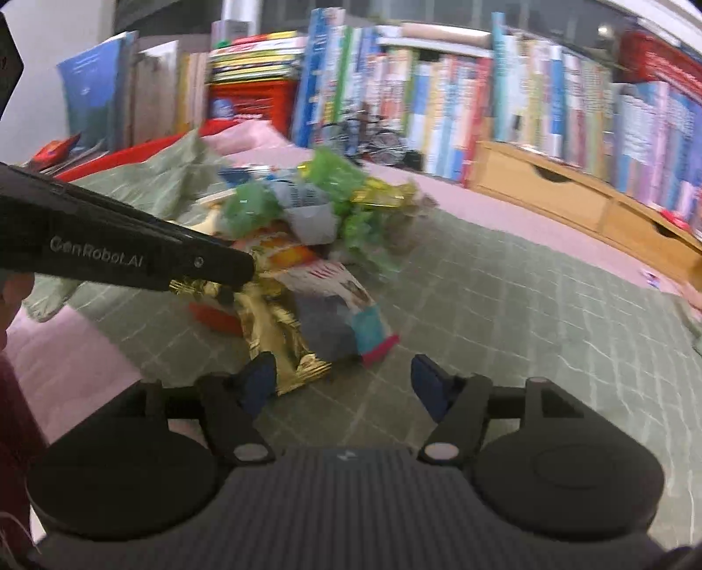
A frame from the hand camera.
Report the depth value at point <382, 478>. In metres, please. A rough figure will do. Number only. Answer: 0.05
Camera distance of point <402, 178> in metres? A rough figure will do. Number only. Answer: 0.51
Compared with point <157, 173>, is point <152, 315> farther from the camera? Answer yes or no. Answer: no
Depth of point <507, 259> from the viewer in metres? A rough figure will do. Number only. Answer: 0.31
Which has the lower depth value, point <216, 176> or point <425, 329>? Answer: point <425, 329>
